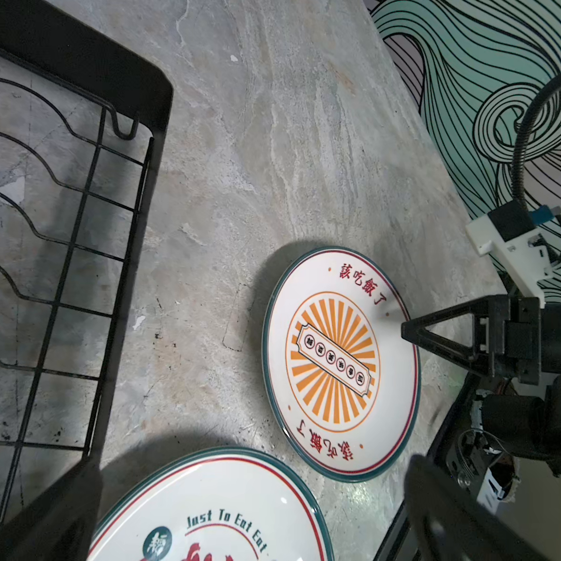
<question>TCP to the round white teal-rimmed ceramic plate at (226, 505), side/vertical/depth components (centimetres)? A rough figure will do. Just the number. Count right and up and forward as positive.</question>
<answer>(-2, -14, 7)</answer>
